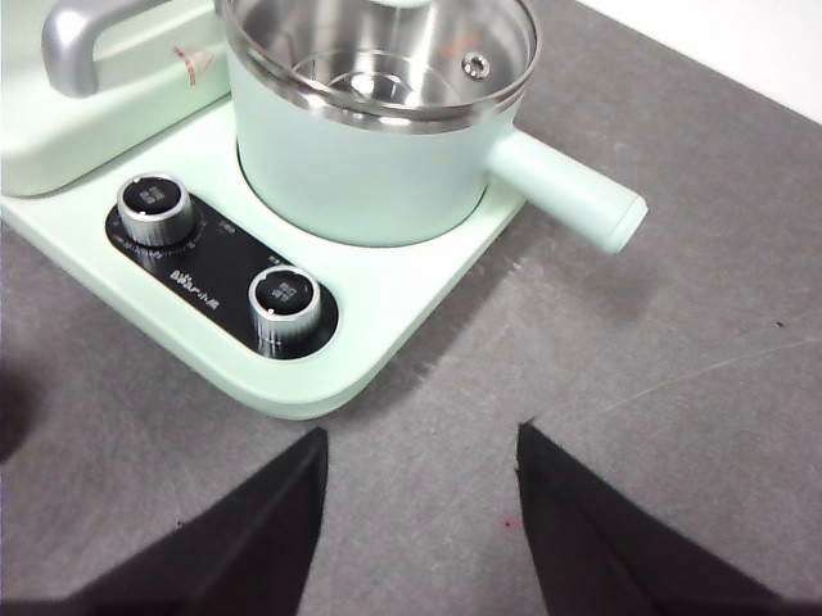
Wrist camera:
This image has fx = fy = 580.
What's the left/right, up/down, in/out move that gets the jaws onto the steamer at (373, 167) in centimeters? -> 2.3 centimeters left; 3.4 centimeters up; 17.5 centimeters forward
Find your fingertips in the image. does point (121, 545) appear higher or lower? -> lower
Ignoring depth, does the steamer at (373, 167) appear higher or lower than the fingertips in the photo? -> higher
